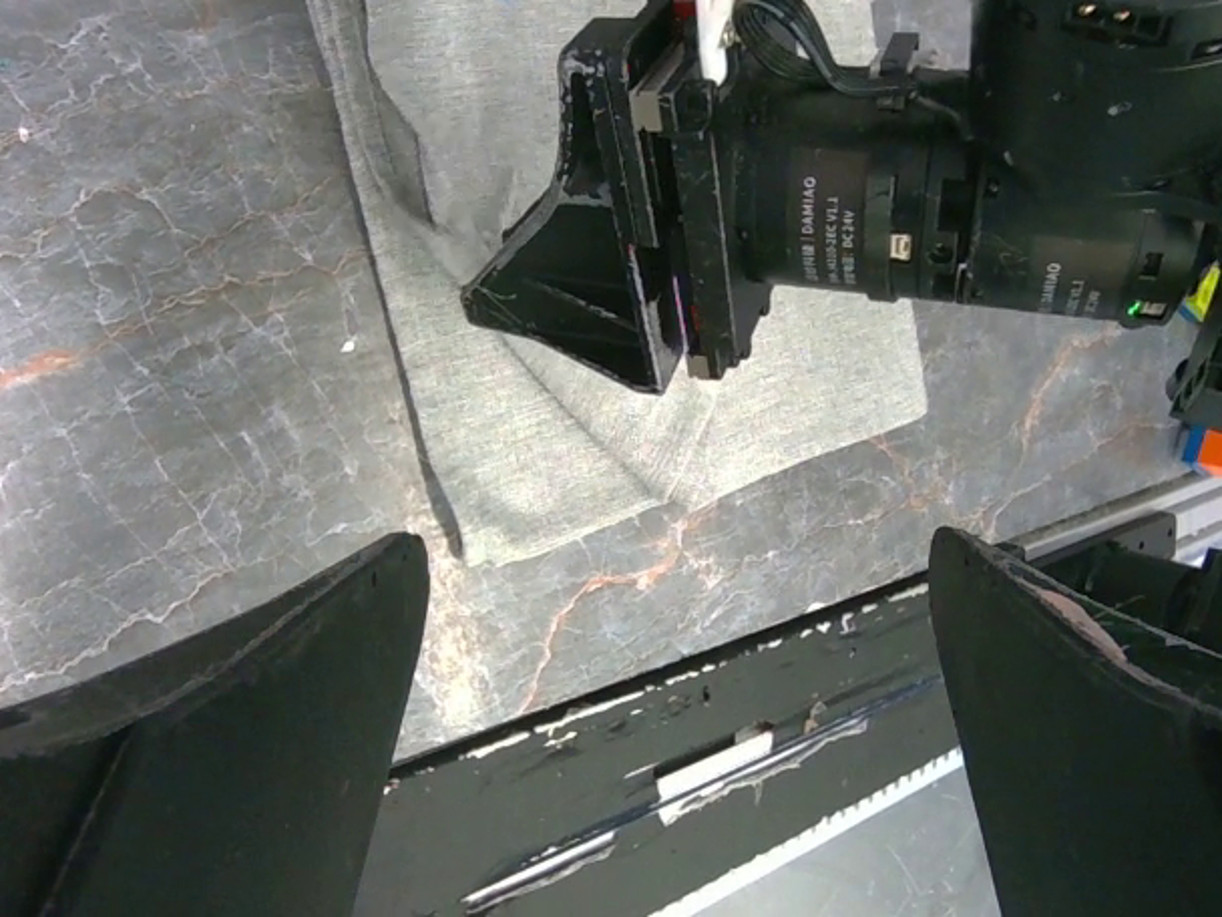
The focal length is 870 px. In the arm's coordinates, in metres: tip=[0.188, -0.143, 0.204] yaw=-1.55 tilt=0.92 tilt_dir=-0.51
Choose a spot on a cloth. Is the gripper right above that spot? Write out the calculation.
Cloth: pixel (561, 453)
Going straight down, the gripper lands at: (372, 433)
Offset right in the image: about 0.074 m
Offset up in the image: about -0.014 m
Image right, in the arm's axes = (cos(yaw), sin(yaw)) = (cos(-1.55), sin(-1.55)) = (0.021, -1.000)
Image up, in the arm's axes = (-sin(yaw), cos(yaw)) = (1.000, 0.021)
Move = offset right * image right + offset up * image up = 0.074 * (0.021, -1.000) + (-0.014) * (1.000, 0.021) = (-0.012, -0.074) m
Target = tip + move = (0.188, -0.143) + (-0.012, -0.074) = (0.176, -0.217) m
Length of the move = sqrt((-0.012)^2 + (-0.074)^2) = 0.075 m
Lined up (within 0.02 m)? 0.075 >= 0.02, so no
